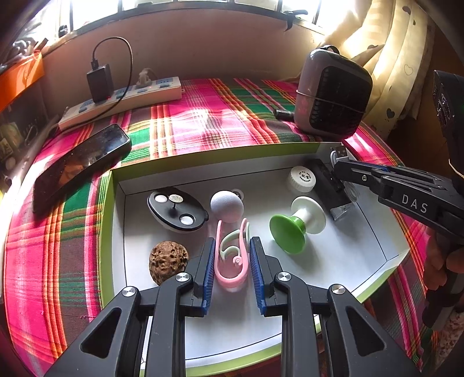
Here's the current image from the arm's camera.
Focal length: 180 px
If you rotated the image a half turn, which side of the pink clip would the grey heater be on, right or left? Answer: left
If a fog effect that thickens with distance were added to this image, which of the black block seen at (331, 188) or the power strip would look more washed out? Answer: the power strip
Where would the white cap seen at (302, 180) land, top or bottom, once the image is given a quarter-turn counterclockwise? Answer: top
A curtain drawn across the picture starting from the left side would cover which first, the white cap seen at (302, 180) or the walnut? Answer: the walnut
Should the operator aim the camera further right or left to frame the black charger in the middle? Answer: left
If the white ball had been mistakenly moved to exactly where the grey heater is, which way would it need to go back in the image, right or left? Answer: left
